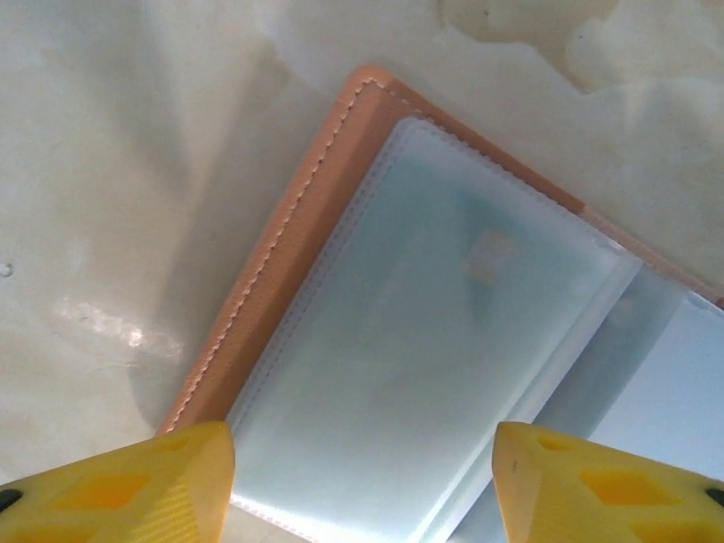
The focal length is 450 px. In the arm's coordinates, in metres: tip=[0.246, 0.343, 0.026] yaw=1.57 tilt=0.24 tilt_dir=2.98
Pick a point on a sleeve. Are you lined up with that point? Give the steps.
Sleeve: pixel (430, 339)
Going straight down, the gripper lands at: (363, 419)
Error right in the picture ≈ 0.015 m
Error up in the picture ≈ 0.020 m
Picture right, in the arm's axes = (cos(yaw), sin(yaw)) = (cos(1.57), sin(1.57)) = (0.001, 1.000)
Picture up, in the arm's axes = (-sin(yaw), cos(yaw)) = (-1.000, 0.001)
Move = error right * picture right + error up * picture up = 0.015 * (0.001, 1.000) + 0.020 * (-1.000, 0.001) = (-0.020, 0.015) m
New position = tip + move = (0.246, 0.343) + (-0.020, 0.015) = (0.226, 0.358) m
Distance to move = sqrt((-0.020)^2 + 0.015^2) = 0.025 m
Lined up (within 0.02 m)? 0.025 >= 0.02, so no
